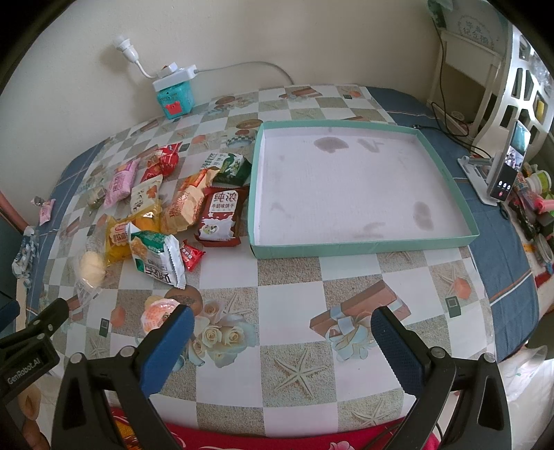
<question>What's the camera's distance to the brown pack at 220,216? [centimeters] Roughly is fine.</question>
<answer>23 cm</answer>
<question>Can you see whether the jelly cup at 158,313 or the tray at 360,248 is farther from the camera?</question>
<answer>The tray</answer>
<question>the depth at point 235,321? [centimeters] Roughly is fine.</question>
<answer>20 cm</answer>
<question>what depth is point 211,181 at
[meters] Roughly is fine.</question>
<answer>0.26 m</answer>
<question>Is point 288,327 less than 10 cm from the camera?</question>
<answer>No</answer>
